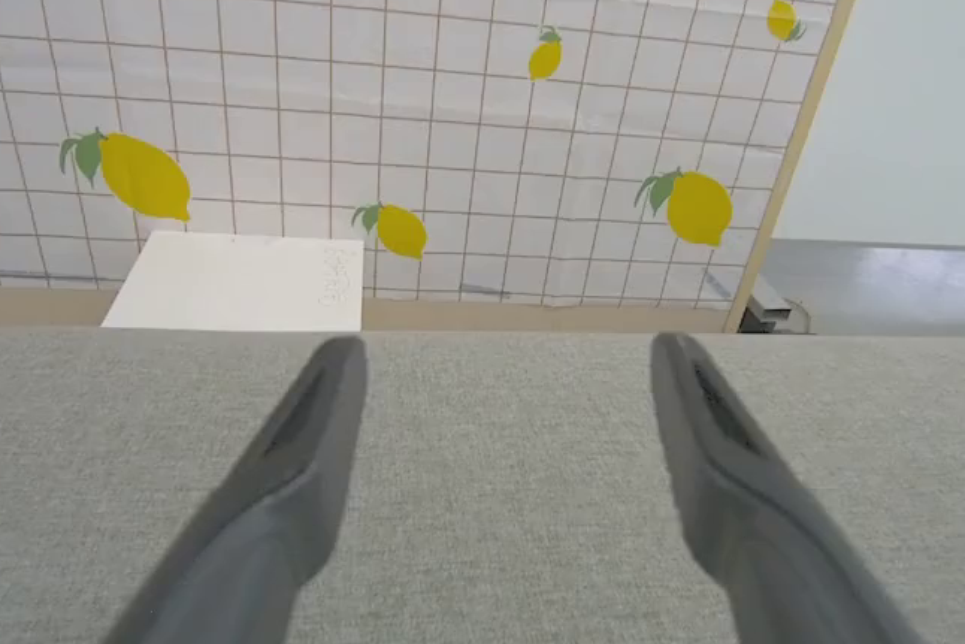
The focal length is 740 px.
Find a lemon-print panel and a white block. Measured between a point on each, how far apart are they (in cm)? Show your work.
Lemon-print panel: pixel (196, 20), depth ≈ 66.7 cm
White block: pixel (236, 280), depth ≈ 72.6 cm
Gap in the image plane ≈ 23.6 cm
Depth gap = 72.6 - 66.7 = 5.9 cm
Total distance = sqrt(gap in the image plane^2 + depth gap^2) = sqrt(23.6^2 + 5.9^2) = 24.3 cm
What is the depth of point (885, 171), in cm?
105.5
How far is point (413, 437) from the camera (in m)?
0.25
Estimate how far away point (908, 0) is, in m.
0.92
